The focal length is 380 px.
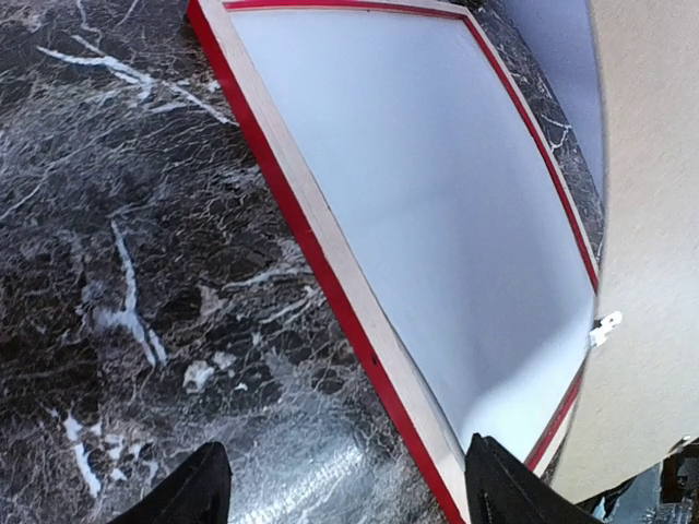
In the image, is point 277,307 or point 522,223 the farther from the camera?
point 522,223

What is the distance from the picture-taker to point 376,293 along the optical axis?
22.3cm

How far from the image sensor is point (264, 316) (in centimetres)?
18.6

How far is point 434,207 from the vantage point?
10.54 inches

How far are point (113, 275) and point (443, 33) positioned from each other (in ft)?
1.271

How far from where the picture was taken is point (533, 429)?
0.279m

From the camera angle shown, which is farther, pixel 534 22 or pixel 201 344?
pixel 534 22

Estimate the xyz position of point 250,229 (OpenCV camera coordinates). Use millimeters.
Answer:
(-47, -17, 191)

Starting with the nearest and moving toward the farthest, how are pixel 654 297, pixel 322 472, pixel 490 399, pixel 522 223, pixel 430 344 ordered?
pixel 654 297, pixel 322 472, pixel 430 344, pixel 490 399, pixel 522 223

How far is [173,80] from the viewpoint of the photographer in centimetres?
18.3

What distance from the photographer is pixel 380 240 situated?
0.767 ft

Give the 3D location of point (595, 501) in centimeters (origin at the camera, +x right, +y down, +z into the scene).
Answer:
(33.4, 31.1, 34.0)

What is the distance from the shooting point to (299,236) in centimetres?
20.0

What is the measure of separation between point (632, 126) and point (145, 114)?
23.1 centimetres

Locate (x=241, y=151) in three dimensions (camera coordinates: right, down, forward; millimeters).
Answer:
(-55, -62, 198)

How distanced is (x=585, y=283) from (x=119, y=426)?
1.568 ft

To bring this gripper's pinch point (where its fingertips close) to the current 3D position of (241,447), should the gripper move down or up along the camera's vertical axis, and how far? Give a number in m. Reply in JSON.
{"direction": "down", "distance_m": 0.036}

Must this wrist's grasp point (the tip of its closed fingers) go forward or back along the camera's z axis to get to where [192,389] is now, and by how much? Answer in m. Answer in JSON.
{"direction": "forward", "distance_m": 0.067}

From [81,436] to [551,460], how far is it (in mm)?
366

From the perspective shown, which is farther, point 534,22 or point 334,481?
point 534,22

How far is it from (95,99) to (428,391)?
0.859ft

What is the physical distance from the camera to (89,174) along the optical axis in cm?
15.1

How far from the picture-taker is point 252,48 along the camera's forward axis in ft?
0.701

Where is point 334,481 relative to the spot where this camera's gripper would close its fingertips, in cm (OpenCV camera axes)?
(-0.5, 6.7, 9.2)

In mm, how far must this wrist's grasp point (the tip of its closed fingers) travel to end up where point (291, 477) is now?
102

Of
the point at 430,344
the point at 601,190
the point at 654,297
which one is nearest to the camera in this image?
the point at 654,297

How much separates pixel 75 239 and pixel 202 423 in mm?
104
